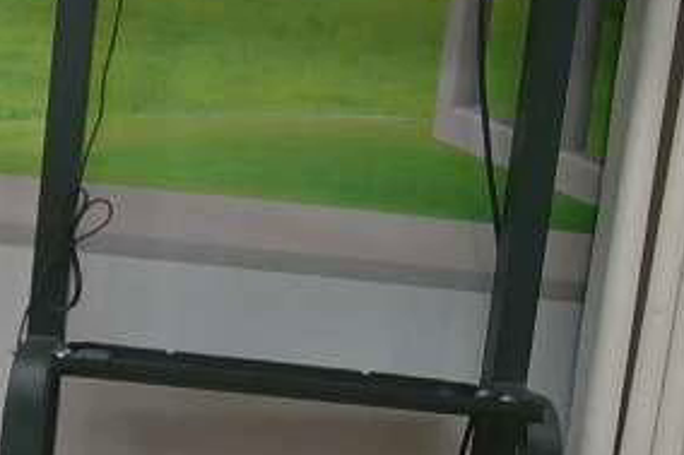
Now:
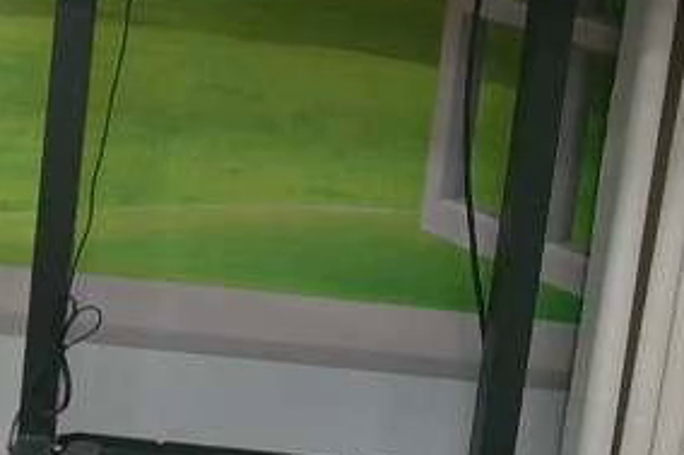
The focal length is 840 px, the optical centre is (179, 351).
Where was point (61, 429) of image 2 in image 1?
[70, 334]
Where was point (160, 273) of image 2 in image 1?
[169, 182]
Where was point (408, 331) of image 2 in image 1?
[420, 241]
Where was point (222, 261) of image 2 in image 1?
[233, 170]
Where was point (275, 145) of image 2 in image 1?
[286, 52]
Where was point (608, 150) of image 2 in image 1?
[623, 52]
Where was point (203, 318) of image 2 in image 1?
[213, 229]
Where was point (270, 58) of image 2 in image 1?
out of view
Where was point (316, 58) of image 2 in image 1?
out of view
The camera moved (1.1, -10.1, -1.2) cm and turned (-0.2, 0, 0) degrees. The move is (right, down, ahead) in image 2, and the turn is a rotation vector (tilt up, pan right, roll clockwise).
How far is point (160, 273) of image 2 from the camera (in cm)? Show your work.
Same point in image 1: (169, 182)
Lens distortion: small
Corrected for the turn = (169, 182) rotated by (0.2, 0, 0) degrees = (169, 179)
Parallax in y = 179 - 273 = -94 px
Pixels from centre = 179 - 351 = -172 px
Depth = (focal length * move down - pixels from centre * move ahead) / parallax = (840 * (-10.1) - (-172) * (-1.2)) / (-94) = (-8484 - 206.4) / (-94) = -8690.4 / (-94) = 92.5 cm
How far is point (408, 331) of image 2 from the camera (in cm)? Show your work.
Same point in image 1: (420, 241)
Lens distortion: small
Corrected for the turn = (420, 241) rotated by (0.2, 0, 0) degrees = (420, 238)
Parallax in y = 238 - 331 = -93 px
Pixels from centre = 238 - 351 = -113 px
Depth = (focal length * move down - pixels from centre * move ahead) / parallax = (840 * (-10.1) - (-113) * (-1.2)) / (-93) = (-8484 - 135.6) / (-93) = -8619.6 / (-93) = 92.7 cm
